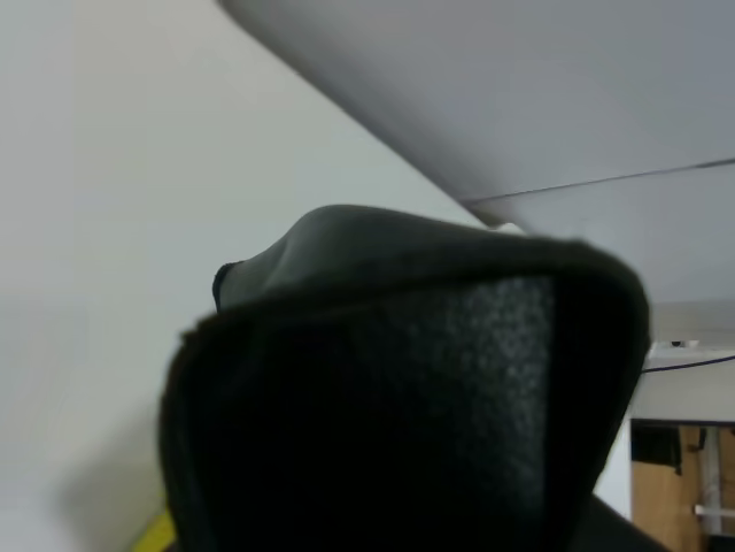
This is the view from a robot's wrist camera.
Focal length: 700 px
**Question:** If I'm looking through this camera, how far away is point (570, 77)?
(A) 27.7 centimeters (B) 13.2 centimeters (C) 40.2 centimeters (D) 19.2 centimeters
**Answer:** C

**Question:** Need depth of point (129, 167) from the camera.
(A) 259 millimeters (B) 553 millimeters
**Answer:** A

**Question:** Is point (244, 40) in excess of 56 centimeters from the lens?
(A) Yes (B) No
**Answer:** B

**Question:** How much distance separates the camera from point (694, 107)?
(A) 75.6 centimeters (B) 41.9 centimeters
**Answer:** B

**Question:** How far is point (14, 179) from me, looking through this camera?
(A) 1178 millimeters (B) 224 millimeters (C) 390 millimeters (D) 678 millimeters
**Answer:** B

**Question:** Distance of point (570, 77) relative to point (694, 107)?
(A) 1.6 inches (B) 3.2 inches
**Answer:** B

